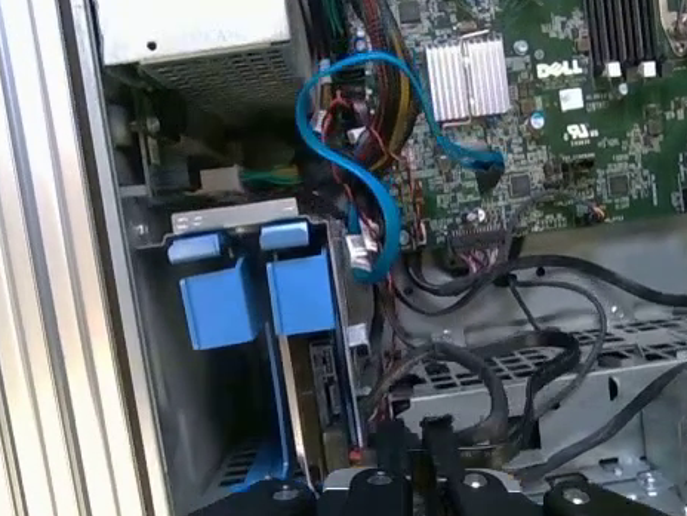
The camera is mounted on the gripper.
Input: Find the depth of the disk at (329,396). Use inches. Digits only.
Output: 8.5
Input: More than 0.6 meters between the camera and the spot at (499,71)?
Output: no
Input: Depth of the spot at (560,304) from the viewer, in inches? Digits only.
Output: 14.0
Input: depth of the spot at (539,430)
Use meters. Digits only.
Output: 0.268
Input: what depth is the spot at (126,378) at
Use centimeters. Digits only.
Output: 19.9
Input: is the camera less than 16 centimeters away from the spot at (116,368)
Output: no
